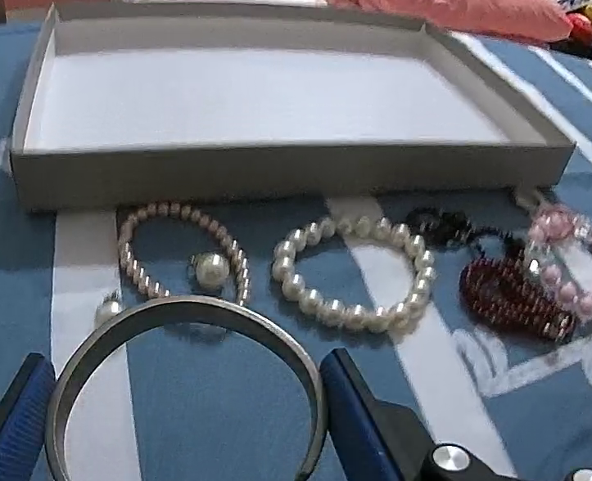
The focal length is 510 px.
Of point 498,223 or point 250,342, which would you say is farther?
point 498,223

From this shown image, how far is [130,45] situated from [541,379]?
1.122 feet

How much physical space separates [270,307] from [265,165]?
6.6cm

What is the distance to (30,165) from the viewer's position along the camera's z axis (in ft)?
0.62

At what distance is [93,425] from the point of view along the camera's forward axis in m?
0.15

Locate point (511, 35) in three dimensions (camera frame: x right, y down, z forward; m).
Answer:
(0.667, -0.588, 1.322)

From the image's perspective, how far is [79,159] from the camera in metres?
0.19

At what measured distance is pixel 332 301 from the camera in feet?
0.65

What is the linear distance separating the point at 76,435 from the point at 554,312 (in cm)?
21.2

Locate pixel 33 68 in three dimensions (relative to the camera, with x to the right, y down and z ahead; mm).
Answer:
(-147, -101, 250)

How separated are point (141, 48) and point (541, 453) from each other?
35.7 cm

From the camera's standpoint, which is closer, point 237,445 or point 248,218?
point 237,445

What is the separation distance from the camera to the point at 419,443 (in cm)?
8.7

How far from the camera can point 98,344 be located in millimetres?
118

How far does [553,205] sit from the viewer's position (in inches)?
11.84

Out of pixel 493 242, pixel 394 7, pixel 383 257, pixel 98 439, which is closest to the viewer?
pixel 98 439

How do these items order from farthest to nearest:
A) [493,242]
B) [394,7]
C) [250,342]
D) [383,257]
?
[394,7] > [493,242] > [383,257] > [250,342]

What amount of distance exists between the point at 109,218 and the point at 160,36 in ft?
0.66

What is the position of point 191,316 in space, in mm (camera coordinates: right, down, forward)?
(-27, 20, 128)

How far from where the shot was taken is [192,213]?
0.732 feet

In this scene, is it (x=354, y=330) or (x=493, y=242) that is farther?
(x=493, y=242)

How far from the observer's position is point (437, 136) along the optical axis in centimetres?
32.5

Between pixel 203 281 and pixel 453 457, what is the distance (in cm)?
13.5
